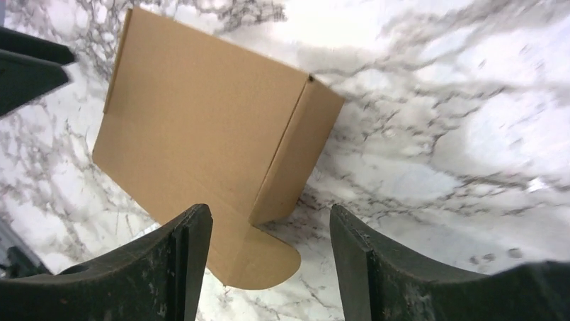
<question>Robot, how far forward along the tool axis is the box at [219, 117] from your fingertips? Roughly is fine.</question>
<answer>Roughly 7 cm.</answer>
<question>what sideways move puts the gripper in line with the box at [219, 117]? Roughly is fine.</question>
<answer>3 cm left.</answer>
